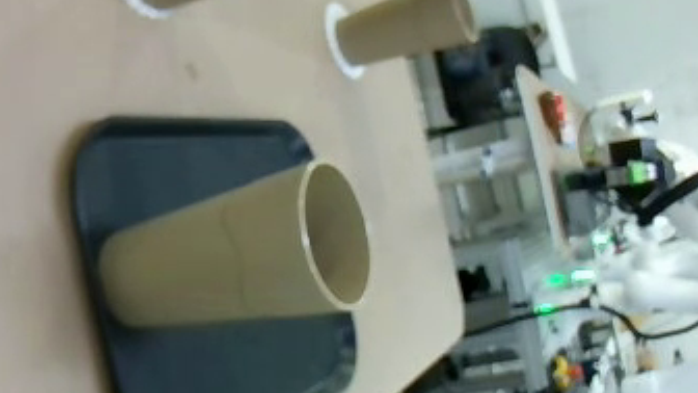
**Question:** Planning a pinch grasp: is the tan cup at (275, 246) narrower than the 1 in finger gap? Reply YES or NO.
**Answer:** NO

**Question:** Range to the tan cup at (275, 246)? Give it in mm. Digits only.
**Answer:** 392

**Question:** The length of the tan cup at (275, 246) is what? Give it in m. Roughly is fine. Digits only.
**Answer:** 0.17

